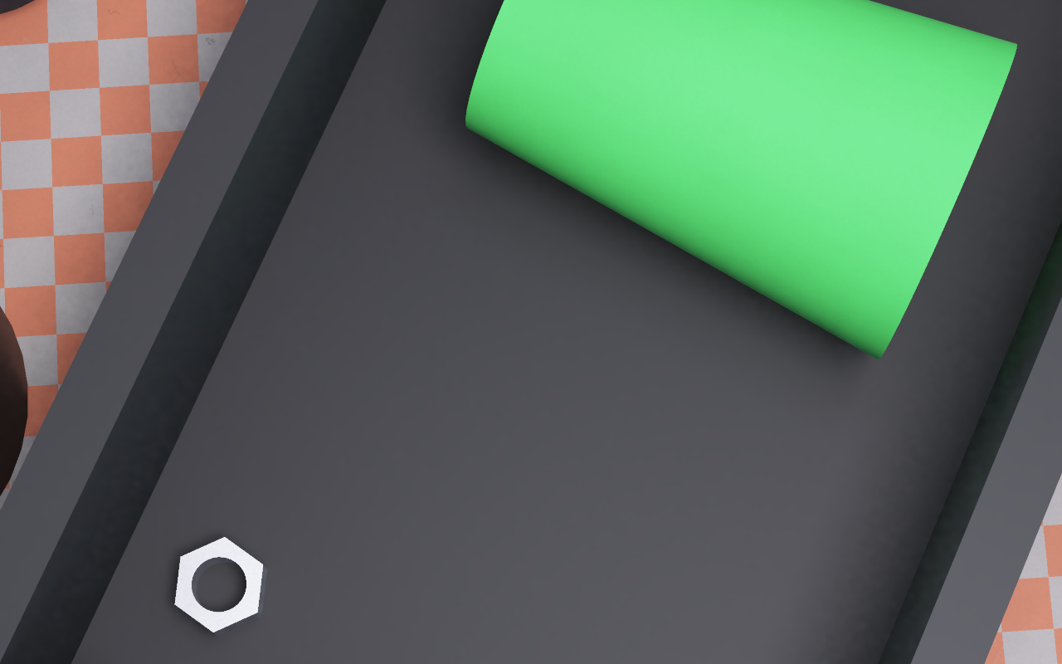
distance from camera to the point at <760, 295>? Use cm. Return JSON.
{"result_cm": 64.2}

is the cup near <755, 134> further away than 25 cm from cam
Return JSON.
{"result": true}

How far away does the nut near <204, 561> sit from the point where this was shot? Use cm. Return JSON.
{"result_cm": 61.9}

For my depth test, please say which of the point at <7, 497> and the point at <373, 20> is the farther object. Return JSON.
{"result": "point at <373, 20>"}

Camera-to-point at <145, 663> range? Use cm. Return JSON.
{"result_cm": 62.4}

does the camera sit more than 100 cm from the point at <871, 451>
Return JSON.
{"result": false}

